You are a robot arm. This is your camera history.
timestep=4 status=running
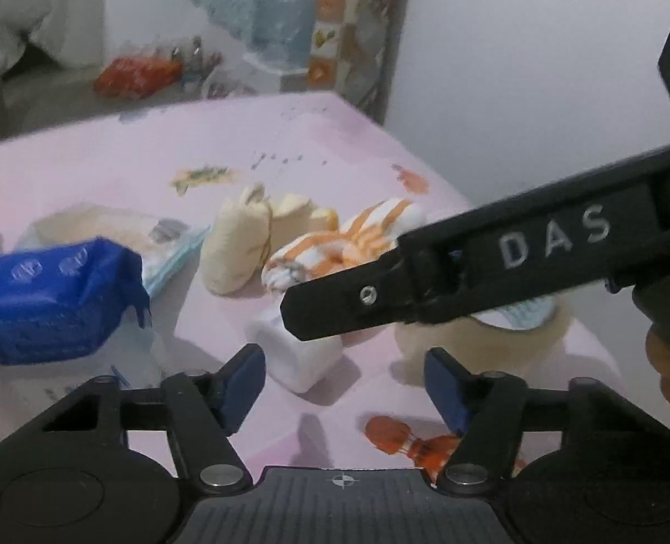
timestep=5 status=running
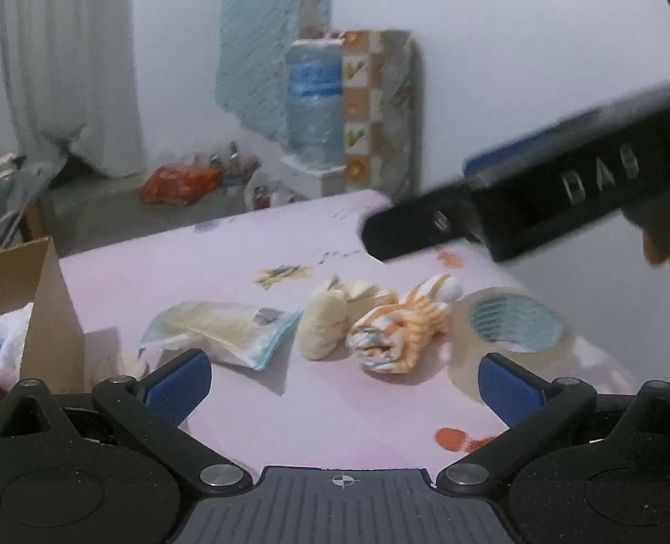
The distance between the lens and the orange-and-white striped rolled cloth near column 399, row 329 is 306 mm.
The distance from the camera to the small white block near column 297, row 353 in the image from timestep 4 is 185 mm.
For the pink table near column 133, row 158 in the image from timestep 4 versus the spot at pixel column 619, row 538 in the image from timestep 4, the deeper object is the pink table near column 133, row 158 in the image from timestep 4.
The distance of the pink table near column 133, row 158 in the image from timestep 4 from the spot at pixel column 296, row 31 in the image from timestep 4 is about 813 mm.
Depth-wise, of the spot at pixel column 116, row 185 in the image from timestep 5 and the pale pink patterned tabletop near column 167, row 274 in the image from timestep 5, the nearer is the pale pink patterned tabletop near column 167, row 274 in the image from timestep 5.
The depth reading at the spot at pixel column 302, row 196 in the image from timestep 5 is 1349 mm.
